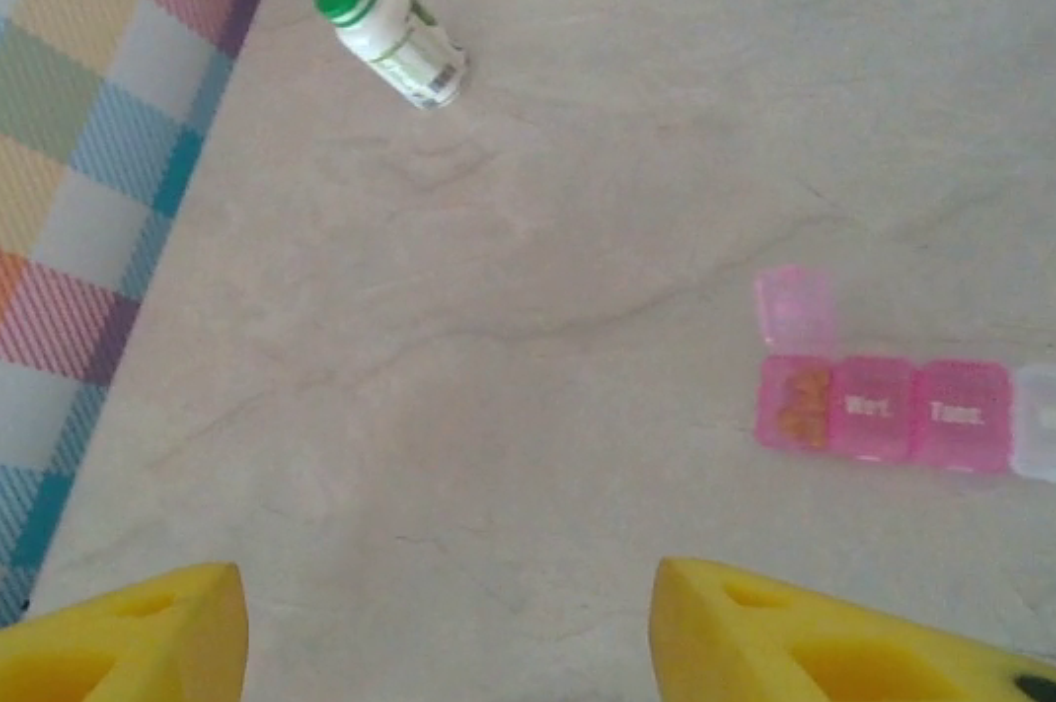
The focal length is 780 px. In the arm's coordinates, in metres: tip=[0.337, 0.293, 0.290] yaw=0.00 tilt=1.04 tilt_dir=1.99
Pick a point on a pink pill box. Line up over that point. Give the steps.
Pink pill box: at (889, 413)
Going straight down, the gripper lands at: (841, 654)
Offset right in the picture ~ 0.039 m
Offset up in the picture ~ 0.083 m
Picture right, in the arm's axes = (cos(yaw), sin(yaw)) = (cos(0.00), sin(0.00)) = (1.000, 0.000)
Picture up, in the arm's axes = (-sin(yaw), cos(yaw)) = (0.000, 1.000)
Move = offset right * picture right + offset up * picture up = 0.039 * (1.000, 0.000) + 0.083 * (0.000, 1.000) = (0.039, 0.083) m
Target = tip + move = (0.337, 0.293) + (0.039, 0.083) = (0.376, 0.376) m
Distance to move = sqrt(0.039**2 + 0.083**2) = 0.092 m
Lined up already (within 0.02 m)? 0.092 >= 0.02, so no
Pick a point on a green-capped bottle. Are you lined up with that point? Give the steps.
Green-capped bottle: at (393, 34)
Going straight down, the gripper lands at: (841, 654)
Offset right in the picture ~ -0.158 m
Offset up in the picture ~ 0.341 m
Picture right, in the arm's axes = (cos(yaw), sin(yaw)) = (cos(0.00), sin(0.00)) = (1.000, 0.000)
Picture up, in the arm's axes = (-sin(yaw), cos(yaw)) = (0.000, 1.000)
Move = offset right * picture right + offset up * picture up = -0.158 * (1.000, 0.000) + 0.341 * (0.000, 1.000) = (-0.158, 0.341) m
Target = tip + move = (0.337, 0.293) + (-0.158, 0.341) = (0.179, 0.634) m
Distance to move = sqrt((-0.158)**2 + 0.341**2) = 0.376 m
Lined up (within 0.02 m)? 0.376 >= 0.02, so no
